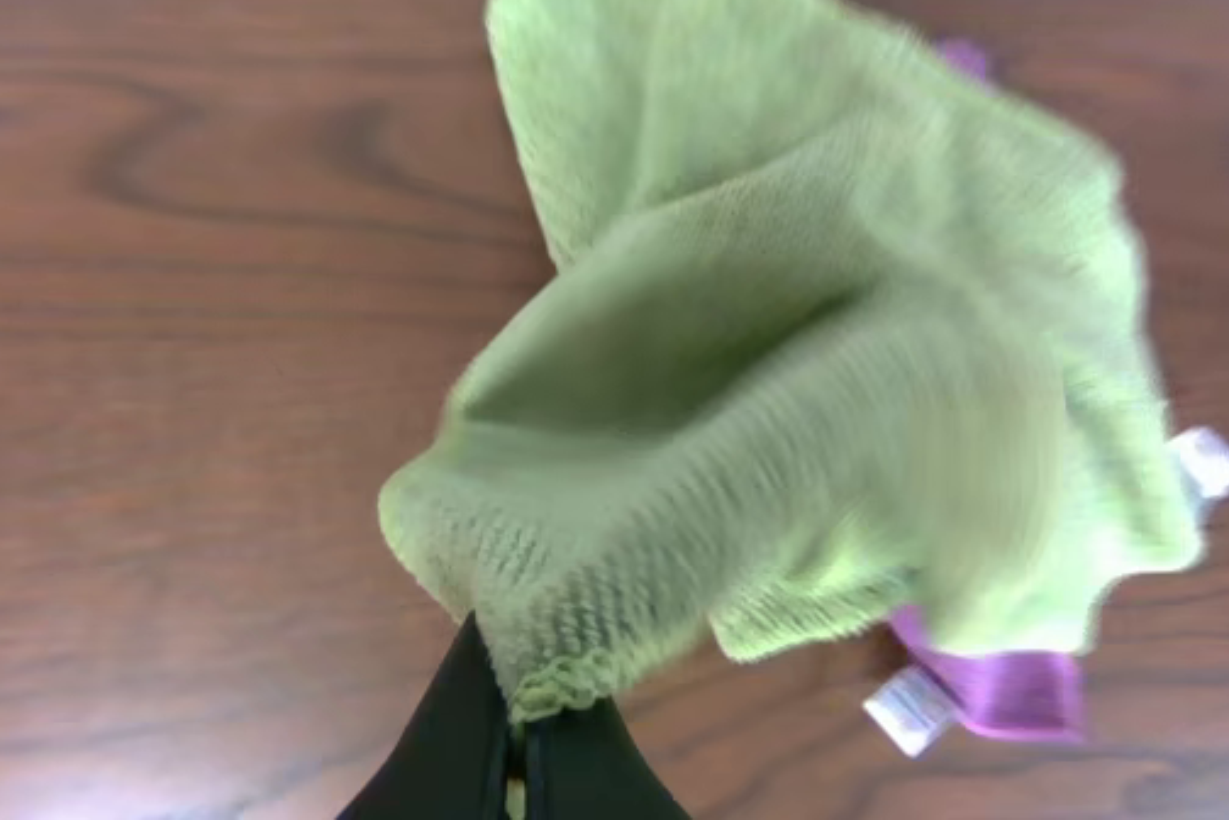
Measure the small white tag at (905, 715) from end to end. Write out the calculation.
Actual span ≈ 2.5 cm
Opposite edges: (887, 734), (937, 684)
Span in the image = √((937 - 887)² + (734 - 684)²) = 71 px
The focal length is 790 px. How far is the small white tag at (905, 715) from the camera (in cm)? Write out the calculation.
Distance = focal length · actual span / span in the image = 790 · 2.5 / 71 = 27.8 cm
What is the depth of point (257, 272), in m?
0.305
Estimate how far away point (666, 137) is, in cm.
29.8
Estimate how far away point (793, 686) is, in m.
0.293
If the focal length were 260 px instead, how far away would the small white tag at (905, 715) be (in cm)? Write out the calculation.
Distance = focal length · actual span / span in the image = 260 · 2.5 / 71 = 9.2 cm
